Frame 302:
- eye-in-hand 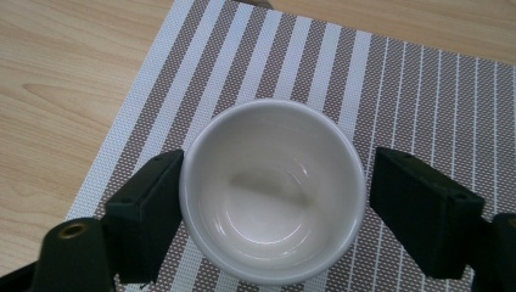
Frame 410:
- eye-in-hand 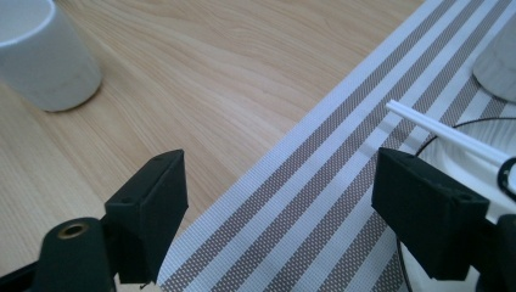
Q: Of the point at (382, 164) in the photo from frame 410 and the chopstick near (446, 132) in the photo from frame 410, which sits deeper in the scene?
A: chopstick near (446, 132) in the photo from frame 410
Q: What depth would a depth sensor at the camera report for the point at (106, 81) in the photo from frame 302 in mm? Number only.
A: 180
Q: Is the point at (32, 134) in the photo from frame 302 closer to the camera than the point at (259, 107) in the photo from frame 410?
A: yes
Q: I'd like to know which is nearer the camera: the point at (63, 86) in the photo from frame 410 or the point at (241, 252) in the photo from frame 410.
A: point at (241, 252) in the photo from frame 410
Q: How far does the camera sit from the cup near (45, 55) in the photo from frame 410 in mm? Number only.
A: 178
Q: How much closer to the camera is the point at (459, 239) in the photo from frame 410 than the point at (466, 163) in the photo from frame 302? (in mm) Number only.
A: 101
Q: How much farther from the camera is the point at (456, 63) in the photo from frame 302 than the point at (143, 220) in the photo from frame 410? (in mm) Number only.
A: 125
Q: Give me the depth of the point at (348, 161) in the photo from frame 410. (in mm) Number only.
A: 194
